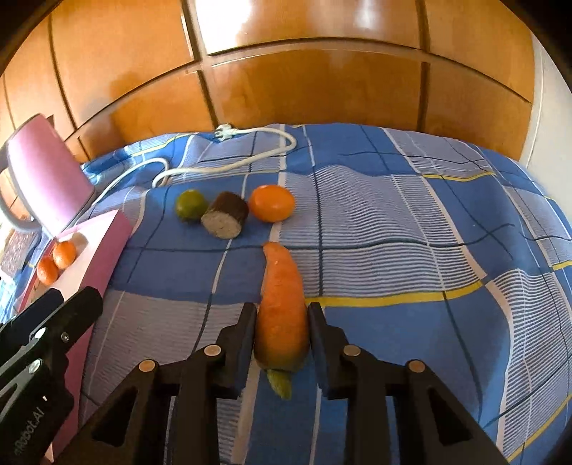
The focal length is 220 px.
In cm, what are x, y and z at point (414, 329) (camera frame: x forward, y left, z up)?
(11.5, -8.5, -5.1)

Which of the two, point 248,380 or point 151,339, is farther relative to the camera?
point 151,339

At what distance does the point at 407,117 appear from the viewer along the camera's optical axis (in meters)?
0.31

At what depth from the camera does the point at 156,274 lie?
174 mm

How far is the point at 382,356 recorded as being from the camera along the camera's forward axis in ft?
0.36

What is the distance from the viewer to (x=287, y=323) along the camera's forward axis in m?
0.10

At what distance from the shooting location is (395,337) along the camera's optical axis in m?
0.12

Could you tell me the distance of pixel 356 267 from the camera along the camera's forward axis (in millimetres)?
153

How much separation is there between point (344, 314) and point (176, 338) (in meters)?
0.12

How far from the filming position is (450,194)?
0.19 m

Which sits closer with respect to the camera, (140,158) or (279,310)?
(279,310)

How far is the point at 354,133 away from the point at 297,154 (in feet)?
0.36

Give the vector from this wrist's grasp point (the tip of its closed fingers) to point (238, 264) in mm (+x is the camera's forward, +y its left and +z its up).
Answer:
(40, 34, 25)

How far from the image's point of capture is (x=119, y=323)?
141mm

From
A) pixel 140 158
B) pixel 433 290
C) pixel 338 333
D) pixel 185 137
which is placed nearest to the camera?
pixel 338 333

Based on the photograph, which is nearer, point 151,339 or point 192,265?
point 151,339

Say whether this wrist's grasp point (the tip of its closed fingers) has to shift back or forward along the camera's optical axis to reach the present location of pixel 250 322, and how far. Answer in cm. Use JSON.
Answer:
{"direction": "back", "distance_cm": 2.7}

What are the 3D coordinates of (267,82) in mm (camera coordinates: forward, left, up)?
(291, 24, 280)

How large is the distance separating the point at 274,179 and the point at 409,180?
15.6 cm

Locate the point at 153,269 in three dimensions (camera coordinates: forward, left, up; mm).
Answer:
(177, 117, -19)

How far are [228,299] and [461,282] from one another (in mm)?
179

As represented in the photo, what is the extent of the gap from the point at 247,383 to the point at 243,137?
32.2 cm

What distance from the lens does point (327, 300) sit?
0.14 meters

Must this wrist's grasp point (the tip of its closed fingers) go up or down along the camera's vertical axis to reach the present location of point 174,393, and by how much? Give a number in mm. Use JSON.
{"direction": "down", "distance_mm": 18}

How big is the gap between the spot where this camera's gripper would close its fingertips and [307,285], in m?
0.03

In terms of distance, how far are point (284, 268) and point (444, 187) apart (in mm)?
221

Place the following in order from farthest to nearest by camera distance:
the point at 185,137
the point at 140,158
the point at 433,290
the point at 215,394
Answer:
the point at 140,158, the point at 185,137, the point at 433,290, the point at 215,394
